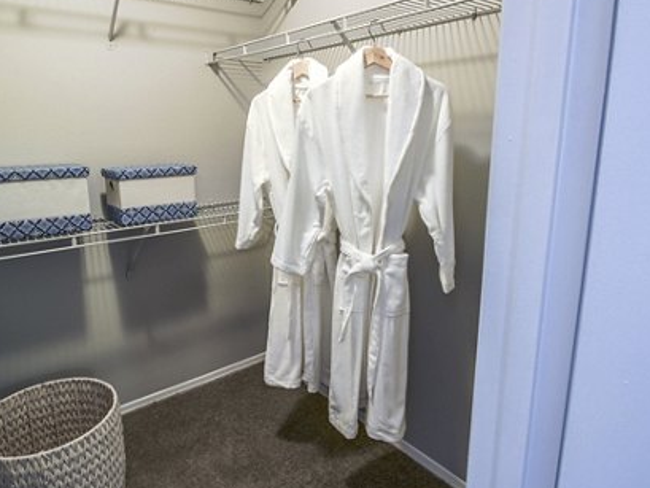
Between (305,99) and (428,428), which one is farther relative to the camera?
(428,428)

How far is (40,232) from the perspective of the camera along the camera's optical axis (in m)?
1.26

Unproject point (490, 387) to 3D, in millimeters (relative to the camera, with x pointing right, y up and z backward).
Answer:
(205, -178, -553)

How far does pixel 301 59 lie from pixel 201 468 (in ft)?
5.04

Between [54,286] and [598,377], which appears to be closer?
[598,377]

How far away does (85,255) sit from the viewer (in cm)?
161

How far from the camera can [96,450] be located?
1.28m

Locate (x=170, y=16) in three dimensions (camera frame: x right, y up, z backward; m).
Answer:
(-0.65, 0.96, -1.64)

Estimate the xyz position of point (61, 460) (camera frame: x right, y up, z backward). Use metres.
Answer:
(-0.78, -0.63, -1.20)

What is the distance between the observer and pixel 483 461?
1.90 feet

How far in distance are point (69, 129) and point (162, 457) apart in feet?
4.23

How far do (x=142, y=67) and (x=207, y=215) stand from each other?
2.21 feet

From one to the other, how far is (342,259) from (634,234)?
34.3 inches

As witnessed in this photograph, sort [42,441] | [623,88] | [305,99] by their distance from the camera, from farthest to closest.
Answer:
[42,441]
[305,99]
[623,88]

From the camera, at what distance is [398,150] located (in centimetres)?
114

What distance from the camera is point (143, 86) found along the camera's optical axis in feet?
5.34

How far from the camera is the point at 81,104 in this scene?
149cm

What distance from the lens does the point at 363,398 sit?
1.49 m

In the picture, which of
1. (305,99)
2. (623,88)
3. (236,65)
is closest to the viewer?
(623,88)

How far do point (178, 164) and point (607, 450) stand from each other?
5.18 ft

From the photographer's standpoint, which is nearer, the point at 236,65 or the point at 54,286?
the point at 54,286

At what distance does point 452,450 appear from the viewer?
5.04ft

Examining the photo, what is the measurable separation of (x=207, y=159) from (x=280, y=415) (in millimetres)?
1189
